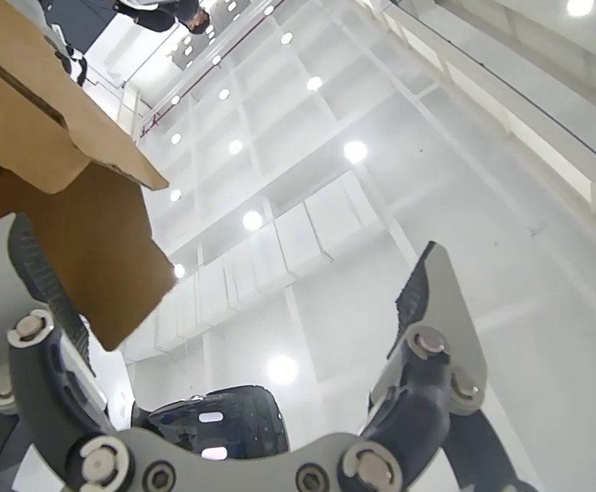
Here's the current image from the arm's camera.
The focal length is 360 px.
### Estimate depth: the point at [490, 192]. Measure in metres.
Roughly 4.695 metres

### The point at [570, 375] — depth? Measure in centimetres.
Roughly 359.0 centimetres

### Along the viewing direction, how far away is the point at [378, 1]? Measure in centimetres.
Roughly 591.6 centimetres

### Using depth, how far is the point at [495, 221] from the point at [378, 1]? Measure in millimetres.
Roughly 4041 millimetres

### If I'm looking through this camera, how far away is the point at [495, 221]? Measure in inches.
Roughly 179.3 inches

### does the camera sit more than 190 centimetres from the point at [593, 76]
Yes

